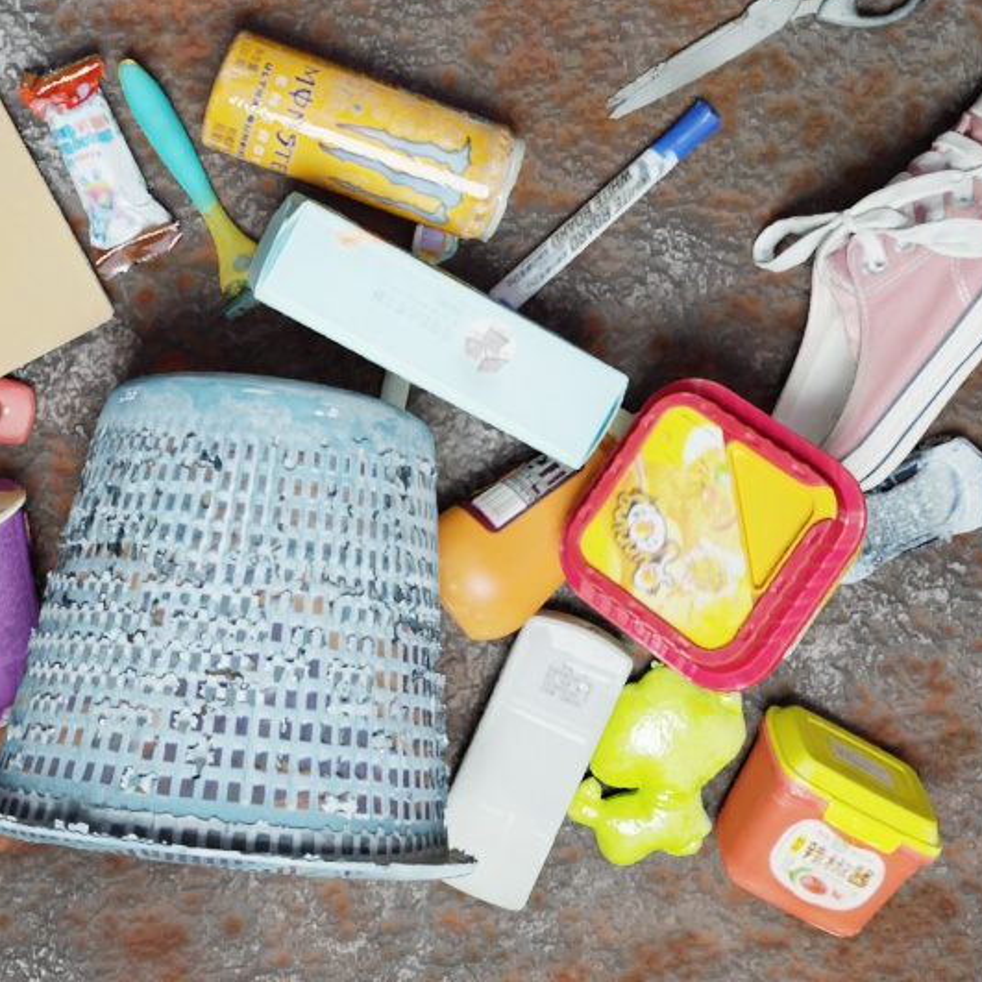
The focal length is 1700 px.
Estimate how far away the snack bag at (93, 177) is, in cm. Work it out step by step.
Edge pixels: (59, 68), (143, 261)
True size ≈ 10.1 cm
Size in pixels = √((143 - 59)² + (261 - 68)²) = 210 px
Distance from the camera = focal length × true size / size in pixels = 1700 × 10.1 / 210 = 81.8 cm
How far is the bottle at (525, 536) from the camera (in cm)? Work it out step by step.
Edge pixels: (437, 537), (631, 421)
True size ≈ 10.9 cm
Size in pixels = √((631 - 437)² + (537 - 421)²) = 226 px
Distance from the camera = focal length × true size / size in pixels = 1700 × 10.9 / 226 = 82.0 cm
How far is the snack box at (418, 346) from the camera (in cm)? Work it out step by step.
Edge pixels: (259, 238), (607, 425)
True size ≈ 18.2 cm
Size in pixels = √((607 - 259)² + (425 - 238)²) = 395 px
Distance from the camera = focal length × true size / size in pixels = 1700 × 18.2 / 395 = 78.3 cm
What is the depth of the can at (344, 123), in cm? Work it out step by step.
Edge pixels: (213, 82), (510, 193)
True size ≈ 15.0 cm
Size in pixels = √((510 - 213)² + (193 - 82)²) = 317 px
Distance from the camera = focal length × true size / size in pixels = 1700 × 15.0 / 317 = 80.4 cm
